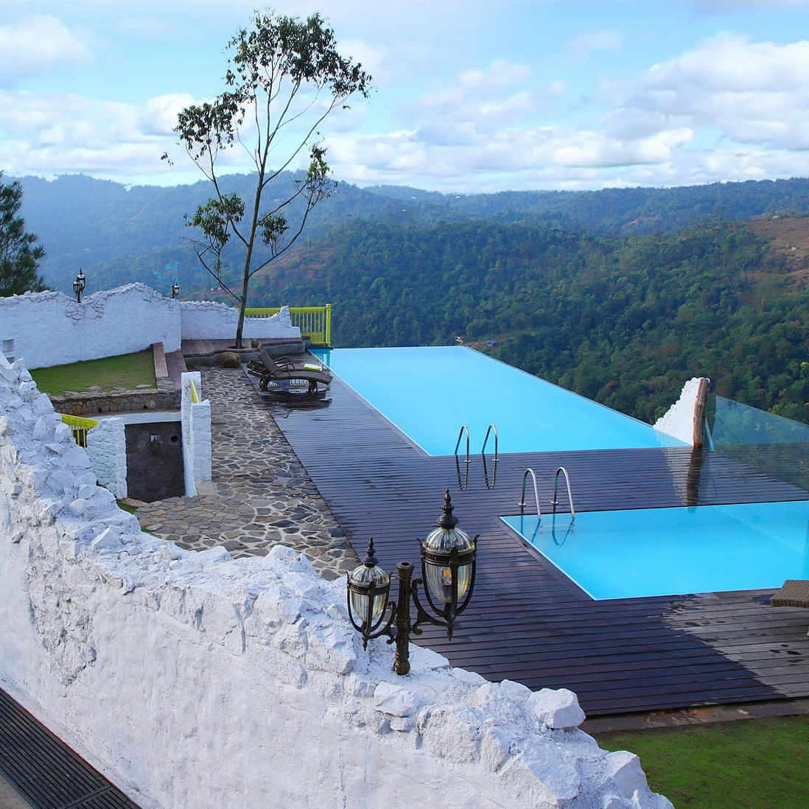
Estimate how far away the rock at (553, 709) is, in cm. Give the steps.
Endpoints: (529, 709), (582, 709)
True size ~ 22.8 cm
Apparent size = 582 - 529 = 53 px
Focal length ~ 850 px
Distance = focal length * true size / apparent size = 850 * 22.8 / 53 = 365.7 cm
